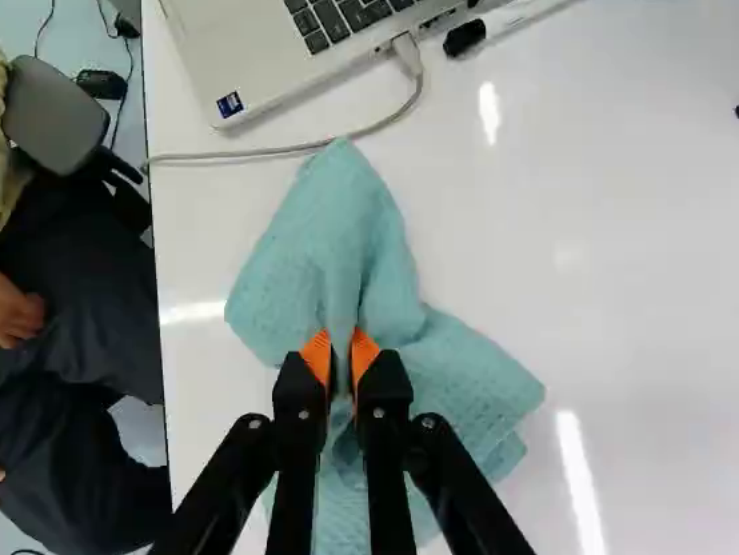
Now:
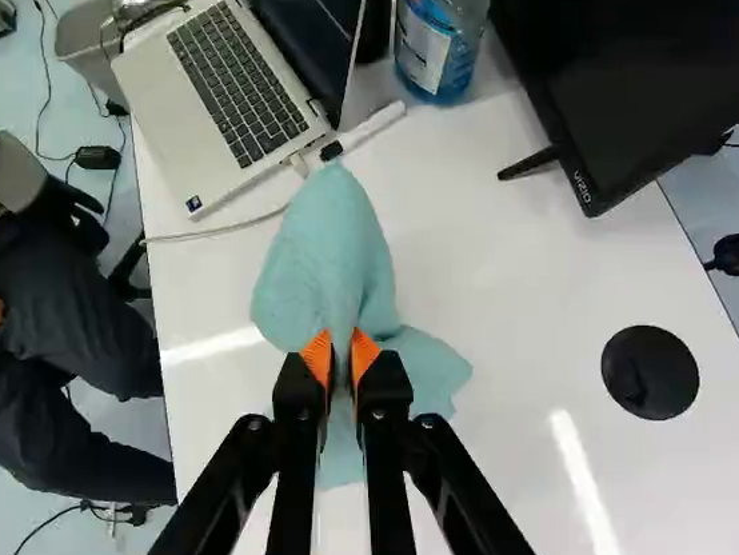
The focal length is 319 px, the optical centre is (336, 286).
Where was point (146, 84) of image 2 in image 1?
out of view
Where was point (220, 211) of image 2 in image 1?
[271, 121]
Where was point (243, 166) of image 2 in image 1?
[314, 50]
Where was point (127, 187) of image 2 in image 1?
[133, 115]
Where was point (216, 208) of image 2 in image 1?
[264, 116]
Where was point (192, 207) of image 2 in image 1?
[227, 110]
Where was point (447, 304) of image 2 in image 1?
[652, 313]
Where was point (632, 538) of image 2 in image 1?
out of view
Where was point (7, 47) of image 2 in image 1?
out of view
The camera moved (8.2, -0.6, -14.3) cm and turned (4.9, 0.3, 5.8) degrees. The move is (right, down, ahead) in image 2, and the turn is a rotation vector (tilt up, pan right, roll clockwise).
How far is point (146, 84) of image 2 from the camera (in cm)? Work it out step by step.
Match in image 1: out of view, so can't triangulate
Estimated depth ≈ 45.0 cm
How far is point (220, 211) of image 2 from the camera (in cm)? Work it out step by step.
Match in image 1: (271, 121)
Lens distortion: small
Corrected for the turn = (271, 121) rotated by (-4.9, -0.3, -5.8) degrees = (257, 161)
Shift in y = 161 − 211 = -50 px
Pixels from centre = 161 − 286 = -125 px
Depth = (focal length × move down − pixels from centre × move ahead) / shift = (319 × (-0.6) − (-125) × (-14.3)) / (-50) = (-191.4 − 1787.5) / (-50) = -1978.9 / (-50) = 39.6 cm
